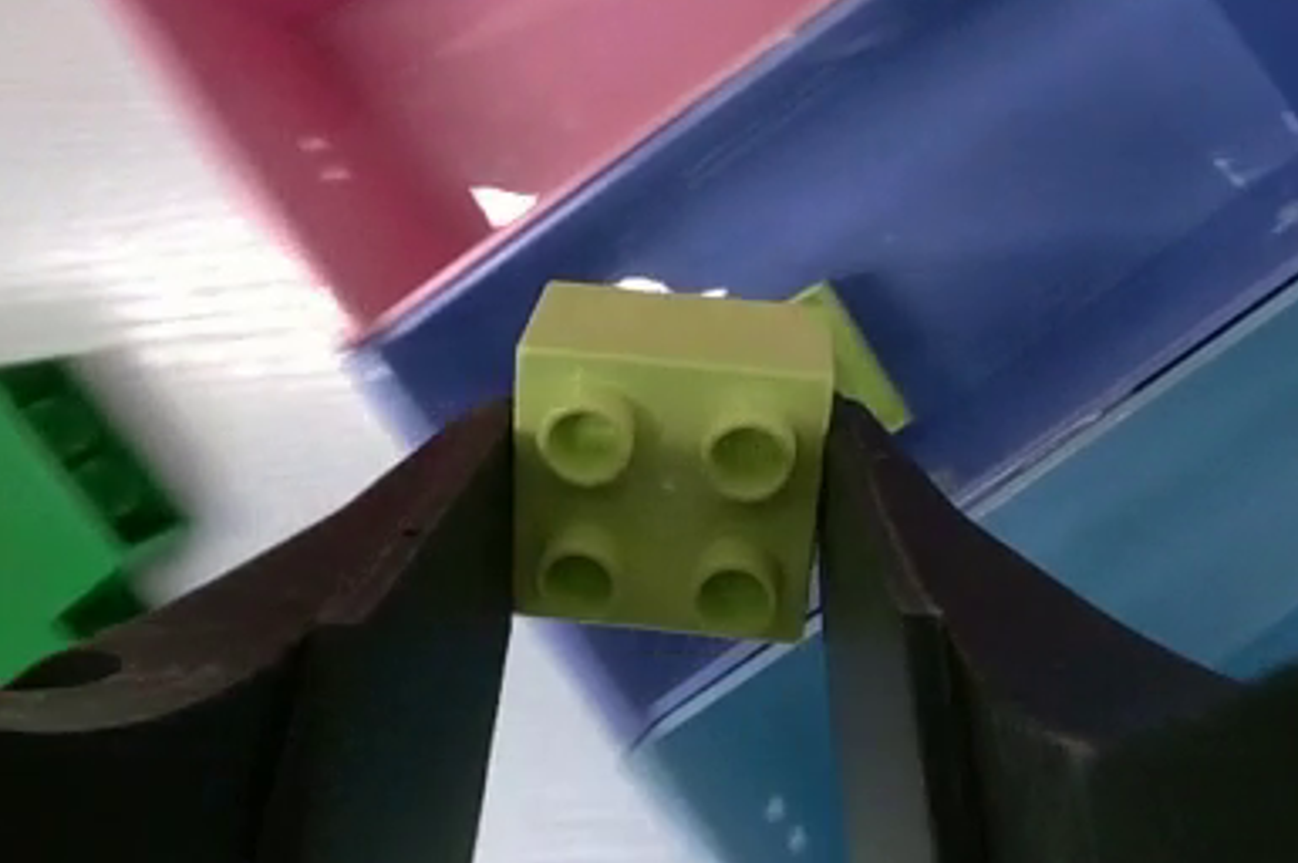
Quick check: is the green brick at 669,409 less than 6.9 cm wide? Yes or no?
Yes
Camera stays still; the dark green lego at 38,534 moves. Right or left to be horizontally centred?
right
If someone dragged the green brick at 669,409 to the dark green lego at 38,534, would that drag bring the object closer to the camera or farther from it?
farther
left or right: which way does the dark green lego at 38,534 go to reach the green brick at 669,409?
right
